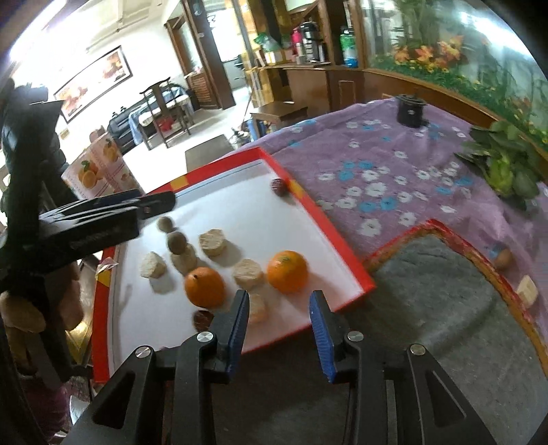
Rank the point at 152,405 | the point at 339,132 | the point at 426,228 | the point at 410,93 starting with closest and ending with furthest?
the point at 152,405
the point at 426,228
the point at 339,132
the point at 410,93

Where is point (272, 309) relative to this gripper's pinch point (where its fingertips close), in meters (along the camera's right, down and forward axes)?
(-0.004, 0.018, 0.038)

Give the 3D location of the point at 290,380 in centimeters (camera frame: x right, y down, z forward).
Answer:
(1.1, 10.2, 13.3)

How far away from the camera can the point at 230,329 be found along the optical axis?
0.268 feet

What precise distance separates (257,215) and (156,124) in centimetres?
314.9

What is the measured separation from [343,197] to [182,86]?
487.3 centimetres

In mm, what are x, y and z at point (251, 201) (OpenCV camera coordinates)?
(-30, -52, 257)

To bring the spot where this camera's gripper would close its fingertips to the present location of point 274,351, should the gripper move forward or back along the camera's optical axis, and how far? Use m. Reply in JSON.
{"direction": "forward", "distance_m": 0.020}

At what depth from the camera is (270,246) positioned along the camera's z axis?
0.208 metres

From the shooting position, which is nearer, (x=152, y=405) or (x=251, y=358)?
(x=152, y=405)

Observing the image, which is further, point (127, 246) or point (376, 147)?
point (376, 147)

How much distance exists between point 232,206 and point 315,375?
8.24 inches

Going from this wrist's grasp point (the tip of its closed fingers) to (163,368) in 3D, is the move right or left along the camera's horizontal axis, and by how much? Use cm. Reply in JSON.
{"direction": "left", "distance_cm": 4.3}

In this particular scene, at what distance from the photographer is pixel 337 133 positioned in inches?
13.36

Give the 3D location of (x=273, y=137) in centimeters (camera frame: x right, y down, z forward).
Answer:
(-0.4, -19.1, 34.7)

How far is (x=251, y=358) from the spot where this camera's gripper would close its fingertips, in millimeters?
61

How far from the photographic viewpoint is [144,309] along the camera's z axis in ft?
0.605

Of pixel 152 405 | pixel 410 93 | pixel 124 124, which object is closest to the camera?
pixel 152 405

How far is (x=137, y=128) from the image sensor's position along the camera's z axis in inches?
95.85

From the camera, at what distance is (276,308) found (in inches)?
6.61

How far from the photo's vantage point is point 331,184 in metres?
0.259

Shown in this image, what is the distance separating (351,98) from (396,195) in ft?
4.463

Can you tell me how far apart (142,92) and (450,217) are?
3.170m

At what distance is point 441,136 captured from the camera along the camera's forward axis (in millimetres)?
296

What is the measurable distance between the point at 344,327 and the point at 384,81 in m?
1.442

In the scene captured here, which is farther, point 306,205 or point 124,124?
point 124,124

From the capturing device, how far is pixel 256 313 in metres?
0.152
